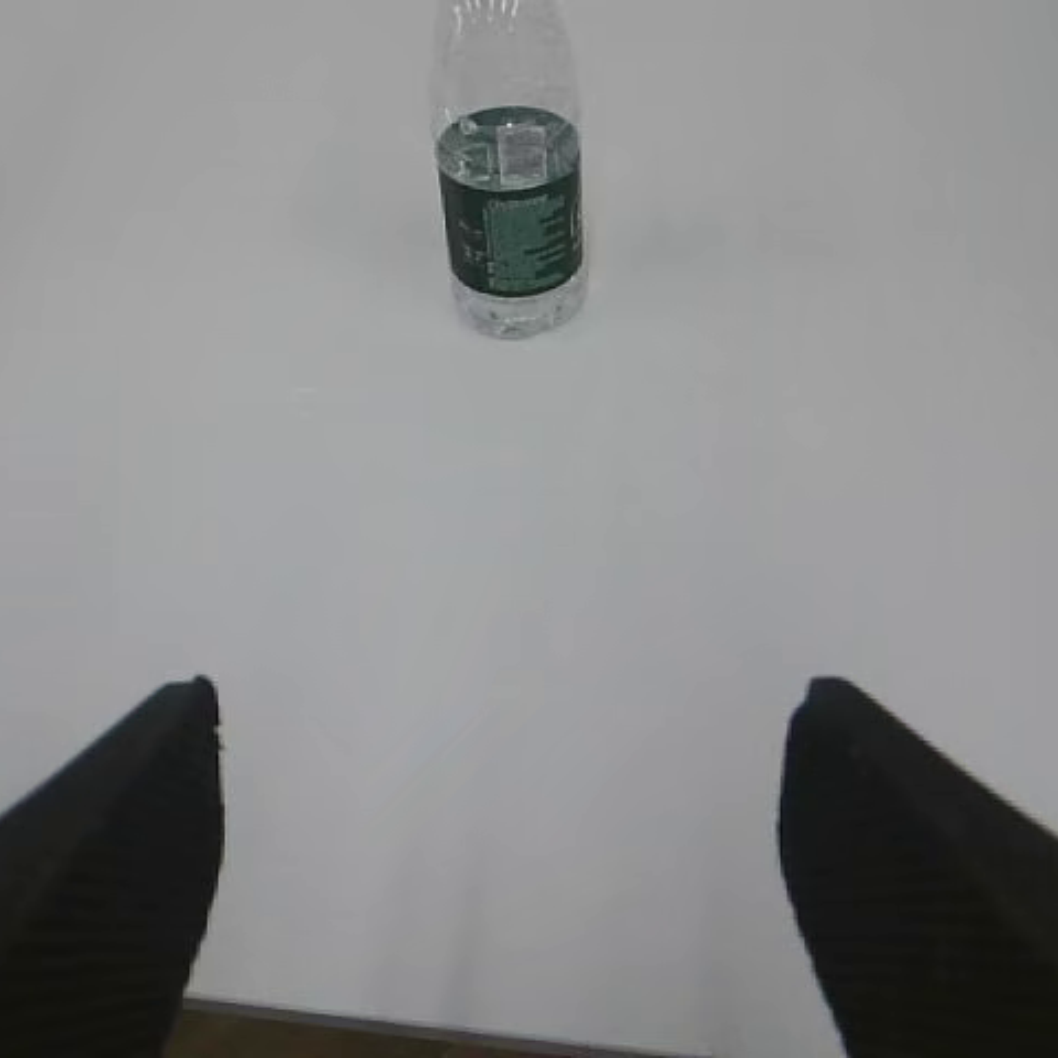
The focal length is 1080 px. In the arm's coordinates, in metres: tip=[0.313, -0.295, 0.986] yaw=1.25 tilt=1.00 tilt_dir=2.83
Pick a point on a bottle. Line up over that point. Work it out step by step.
Bottle: pixel (503, 78)
Spot straight below the gripper: (493, 1010)
Gap right in the image ≈ 0.007 m
Gap up in the image ≈ 0.300 m
Image right, in the arm's axes = (cos(yaw), sin(yaw)) = (cos(1.25), sin(1.25)) = (0.315, 0.949)
Image up, in the arm's axes = (-sin(yaw), cos(yaw)) = (-0.949, 0.315)
Move = gap right × image right + gap up × image up = 0.007 × (0.315, 0.949) + 0.300 × (-0.949, 0.315) = (-0.282, 0.101) m
Goal = tip + move = (0.313, -0.295) + (-0.282, 0.101) = (0.031, -0.194) m
Distance to move = √((-0.282)² + 0.101²) = 0.300 m
Lined up already (within 0.02 m)? 0.300 ≥ 0.02, so no
